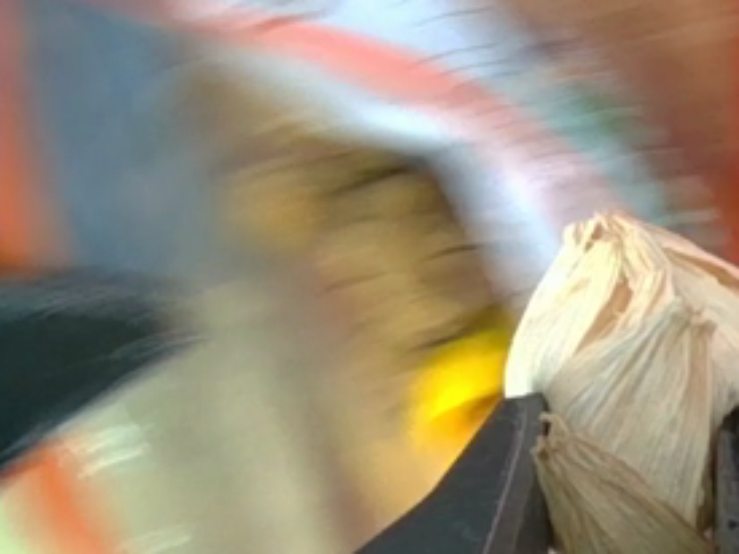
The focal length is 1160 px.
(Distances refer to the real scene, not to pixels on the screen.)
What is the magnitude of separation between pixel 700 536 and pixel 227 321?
291mm

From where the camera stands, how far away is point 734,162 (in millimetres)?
405

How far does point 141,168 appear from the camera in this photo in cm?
41.5

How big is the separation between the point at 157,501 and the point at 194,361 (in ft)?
0.157

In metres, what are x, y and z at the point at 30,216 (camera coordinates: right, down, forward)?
(-0.100, -0.018, 0.382)

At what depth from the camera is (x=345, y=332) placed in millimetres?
461

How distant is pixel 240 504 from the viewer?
1.305 feet

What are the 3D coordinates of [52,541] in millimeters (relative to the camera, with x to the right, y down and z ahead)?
(-89, 77, 363)

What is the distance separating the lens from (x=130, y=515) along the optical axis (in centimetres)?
37.3

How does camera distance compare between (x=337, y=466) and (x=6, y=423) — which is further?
(x=337, y=466)

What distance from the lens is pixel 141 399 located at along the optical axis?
385mm

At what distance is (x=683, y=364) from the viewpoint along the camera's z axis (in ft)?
0.439

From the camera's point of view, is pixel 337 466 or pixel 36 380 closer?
pixel 36 380

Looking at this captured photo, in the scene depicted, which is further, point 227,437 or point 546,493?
point 227,437

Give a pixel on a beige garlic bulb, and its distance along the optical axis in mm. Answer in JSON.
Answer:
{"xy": [646, 353], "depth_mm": 134}

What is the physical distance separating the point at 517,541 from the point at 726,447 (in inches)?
1.17

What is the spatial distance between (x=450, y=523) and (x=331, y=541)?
1.154ft

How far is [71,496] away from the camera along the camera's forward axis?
36.6cm
